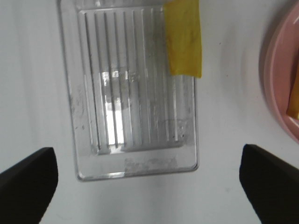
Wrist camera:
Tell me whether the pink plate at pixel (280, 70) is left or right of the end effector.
right
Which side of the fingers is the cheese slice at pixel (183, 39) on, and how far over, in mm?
right by 39
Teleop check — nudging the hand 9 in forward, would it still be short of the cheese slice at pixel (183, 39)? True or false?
false
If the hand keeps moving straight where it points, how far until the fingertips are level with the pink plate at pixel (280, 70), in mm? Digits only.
174
